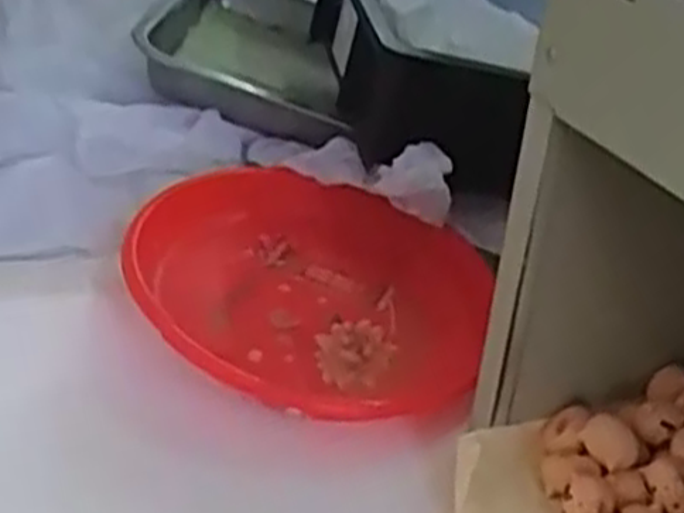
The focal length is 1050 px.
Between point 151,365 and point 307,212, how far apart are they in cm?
19.9

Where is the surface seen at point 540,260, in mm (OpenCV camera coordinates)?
(96, 2, 505)

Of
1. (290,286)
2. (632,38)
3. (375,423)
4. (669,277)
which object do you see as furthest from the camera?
(290,286)

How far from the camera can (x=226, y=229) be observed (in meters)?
0.723

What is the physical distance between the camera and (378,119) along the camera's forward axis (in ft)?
2.322

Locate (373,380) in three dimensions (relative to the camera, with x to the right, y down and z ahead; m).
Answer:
(0.018, 0.072, 0.607)

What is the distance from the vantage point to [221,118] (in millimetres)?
794

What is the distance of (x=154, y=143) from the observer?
0.747 metres

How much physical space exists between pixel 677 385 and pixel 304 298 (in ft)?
0.760

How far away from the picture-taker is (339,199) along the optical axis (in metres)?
0.727

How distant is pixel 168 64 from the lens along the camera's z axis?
82.1 cm

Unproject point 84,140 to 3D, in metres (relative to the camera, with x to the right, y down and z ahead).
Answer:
(-0.179, -0.080, 0.727)

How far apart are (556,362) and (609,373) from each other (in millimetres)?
37

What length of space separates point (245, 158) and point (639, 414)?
13.91 inches

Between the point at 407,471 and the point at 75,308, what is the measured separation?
0.215 metres

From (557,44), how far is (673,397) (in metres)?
0.212

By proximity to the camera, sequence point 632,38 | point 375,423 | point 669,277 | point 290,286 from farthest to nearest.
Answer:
point 290,286 > point 375,423 > point 669,277 > point 632,38

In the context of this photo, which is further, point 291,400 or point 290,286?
point 290,286

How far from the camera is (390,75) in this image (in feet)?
2.261

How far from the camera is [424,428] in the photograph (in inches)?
22.77

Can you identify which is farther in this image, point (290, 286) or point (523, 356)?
point (290, 286)

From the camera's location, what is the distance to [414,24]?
0.711 m

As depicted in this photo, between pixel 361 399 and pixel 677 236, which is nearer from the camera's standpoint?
pixel 677 236
